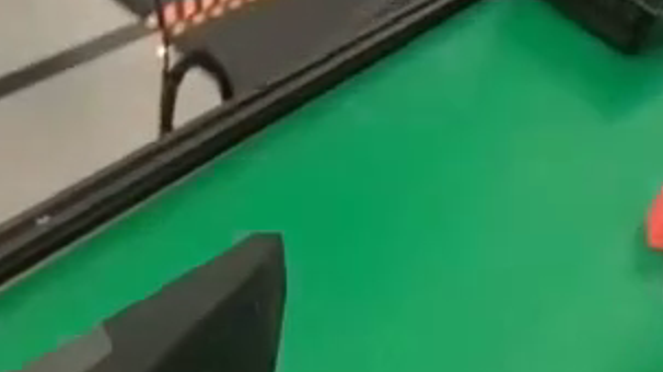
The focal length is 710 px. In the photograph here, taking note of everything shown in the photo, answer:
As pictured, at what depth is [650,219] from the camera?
424mm

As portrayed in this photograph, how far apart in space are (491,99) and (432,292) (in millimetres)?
179

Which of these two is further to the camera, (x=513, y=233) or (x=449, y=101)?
(x=449, y=101)

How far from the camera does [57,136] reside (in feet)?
5.505

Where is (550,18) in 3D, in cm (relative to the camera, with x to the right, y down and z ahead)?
(18.8, -14.3, 58.1)

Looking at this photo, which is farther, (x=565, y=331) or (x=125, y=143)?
(x=125, y=143)

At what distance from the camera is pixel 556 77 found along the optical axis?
52.6 cm

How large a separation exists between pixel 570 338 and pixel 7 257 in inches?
11.28

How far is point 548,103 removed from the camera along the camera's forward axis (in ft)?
1.655

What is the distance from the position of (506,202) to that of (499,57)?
15.4 centimetres

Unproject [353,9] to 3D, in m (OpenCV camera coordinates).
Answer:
(0.069, -0.515, 2.051)

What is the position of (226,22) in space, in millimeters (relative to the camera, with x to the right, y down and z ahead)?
(-281, -449, 1964)

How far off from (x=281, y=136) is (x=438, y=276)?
140 mm

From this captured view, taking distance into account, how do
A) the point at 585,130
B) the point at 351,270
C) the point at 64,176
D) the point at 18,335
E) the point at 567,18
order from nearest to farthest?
the point at 18,335 → the point at 351,270 → the point at 585,130 → the point at 567,18 → the point at 64,176

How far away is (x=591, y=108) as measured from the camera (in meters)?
0.504

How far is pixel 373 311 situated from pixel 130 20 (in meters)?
1.802

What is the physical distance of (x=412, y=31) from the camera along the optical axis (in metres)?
0.541

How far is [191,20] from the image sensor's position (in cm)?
196.1

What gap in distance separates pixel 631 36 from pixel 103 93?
148.2cm

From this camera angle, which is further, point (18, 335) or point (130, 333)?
point (18, 335)

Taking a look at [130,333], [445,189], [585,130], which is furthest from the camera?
[585,130]

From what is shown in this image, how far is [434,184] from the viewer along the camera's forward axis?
0.440 metres

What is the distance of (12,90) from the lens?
5.823ft
